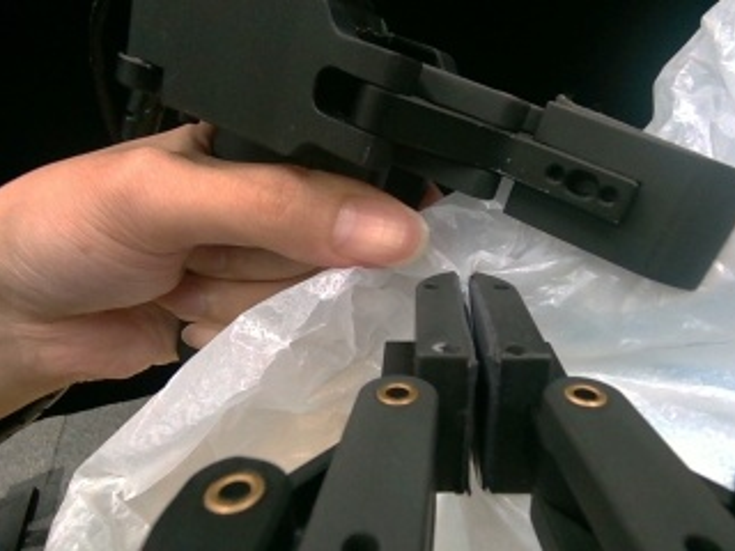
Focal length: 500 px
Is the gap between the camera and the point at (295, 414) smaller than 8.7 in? Yes.
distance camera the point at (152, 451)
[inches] 5.3 in.
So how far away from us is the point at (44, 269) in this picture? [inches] 5.8 in.
